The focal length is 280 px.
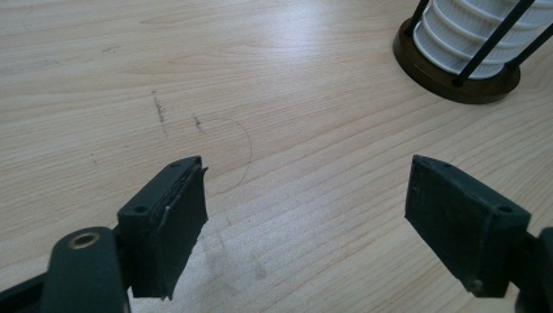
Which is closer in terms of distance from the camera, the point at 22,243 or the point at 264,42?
the point at 22,243

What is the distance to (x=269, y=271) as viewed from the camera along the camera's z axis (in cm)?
14.4

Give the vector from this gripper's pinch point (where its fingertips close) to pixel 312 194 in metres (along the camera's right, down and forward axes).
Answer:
(0.012, 0.015, 0.056)

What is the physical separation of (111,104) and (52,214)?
77 millimetres

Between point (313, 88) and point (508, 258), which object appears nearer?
point (508, 258)

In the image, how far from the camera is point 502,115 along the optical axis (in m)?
0.225

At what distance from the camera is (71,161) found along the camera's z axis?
16.4 cm

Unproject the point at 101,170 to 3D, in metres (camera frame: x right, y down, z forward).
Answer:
(-0.102, 0.008, 0.163)

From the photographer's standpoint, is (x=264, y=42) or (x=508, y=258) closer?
(x=508, y=258)

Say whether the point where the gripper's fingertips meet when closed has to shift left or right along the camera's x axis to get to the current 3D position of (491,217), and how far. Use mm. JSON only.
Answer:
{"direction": "right", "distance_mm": 40}

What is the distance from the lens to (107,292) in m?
0.048

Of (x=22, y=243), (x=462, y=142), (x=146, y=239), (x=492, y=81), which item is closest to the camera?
(x=146, y=239)

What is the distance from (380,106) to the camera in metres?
0.214

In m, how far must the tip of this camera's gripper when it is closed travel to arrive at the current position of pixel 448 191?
0.052

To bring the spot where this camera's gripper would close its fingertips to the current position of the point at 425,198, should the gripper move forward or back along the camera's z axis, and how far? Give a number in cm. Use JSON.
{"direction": "back", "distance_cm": 2.4}

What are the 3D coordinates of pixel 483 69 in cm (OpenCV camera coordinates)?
(16.1, -6.8, 21.9)

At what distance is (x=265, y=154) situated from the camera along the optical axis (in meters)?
0.181

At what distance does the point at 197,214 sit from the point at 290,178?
90 millimetres

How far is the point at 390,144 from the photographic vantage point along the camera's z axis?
196mm

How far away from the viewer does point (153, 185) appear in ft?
0.252

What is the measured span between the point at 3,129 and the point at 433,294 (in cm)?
26.3

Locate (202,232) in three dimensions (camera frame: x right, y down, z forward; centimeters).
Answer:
(-4.0, 4.1, 15.1)

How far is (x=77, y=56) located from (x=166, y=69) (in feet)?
0.215

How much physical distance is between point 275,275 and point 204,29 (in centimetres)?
20.3

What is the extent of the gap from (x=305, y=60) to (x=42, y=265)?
0.698 ft

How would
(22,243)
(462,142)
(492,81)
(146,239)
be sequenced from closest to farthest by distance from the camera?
(146,239) < (22,243) < (462,142) < (492,81)

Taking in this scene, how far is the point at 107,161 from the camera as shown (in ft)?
0.546
